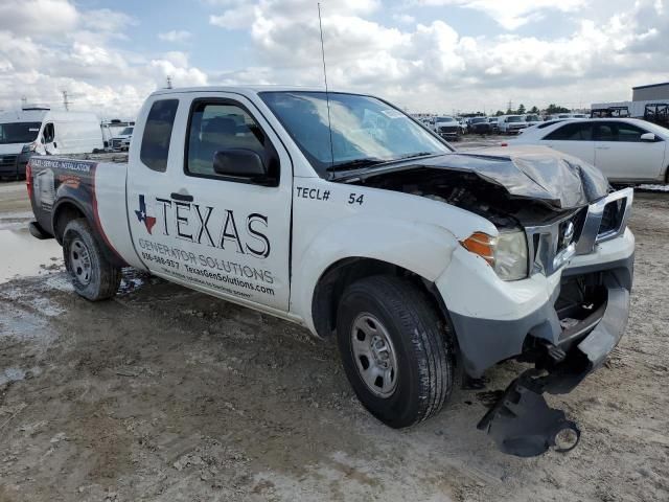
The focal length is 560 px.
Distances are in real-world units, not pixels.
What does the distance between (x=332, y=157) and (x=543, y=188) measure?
52.1 inches

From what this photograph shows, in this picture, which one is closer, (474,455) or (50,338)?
(474,455)

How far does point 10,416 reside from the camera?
11.5 feet

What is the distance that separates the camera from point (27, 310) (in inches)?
216

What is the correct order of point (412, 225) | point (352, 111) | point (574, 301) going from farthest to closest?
point (352, 111)
point (574, 301)
point (412, 225)

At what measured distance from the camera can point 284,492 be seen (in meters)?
2.72

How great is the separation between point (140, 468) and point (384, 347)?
1.42m

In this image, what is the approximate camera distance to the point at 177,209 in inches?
165

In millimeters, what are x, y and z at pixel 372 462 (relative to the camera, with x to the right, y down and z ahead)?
(198, 1096, 2922)

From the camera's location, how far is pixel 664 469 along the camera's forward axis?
276 centimetres

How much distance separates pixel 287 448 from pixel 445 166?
68.9 inches

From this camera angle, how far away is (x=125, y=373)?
4039mm

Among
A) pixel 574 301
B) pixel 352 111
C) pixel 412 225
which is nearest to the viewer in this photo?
pixel 412 225

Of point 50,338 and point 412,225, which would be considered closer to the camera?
point 412,225

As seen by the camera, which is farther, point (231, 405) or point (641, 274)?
point (641, 274)

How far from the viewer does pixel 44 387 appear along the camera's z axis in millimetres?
3879

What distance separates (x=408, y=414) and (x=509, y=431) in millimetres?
526

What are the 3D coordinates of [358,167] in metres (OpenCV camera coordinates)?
(0.15, -0.53, 3.60)

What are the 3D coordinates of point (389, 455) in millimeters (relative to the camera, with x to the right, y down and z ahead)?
(290, 1080, 2980)

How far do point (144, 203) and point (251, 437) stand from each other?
2.21 m

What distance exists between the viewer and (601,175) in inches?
135

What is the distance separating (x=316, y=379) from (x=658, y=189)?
441 inches

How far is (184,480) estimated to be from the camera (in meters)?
2.83
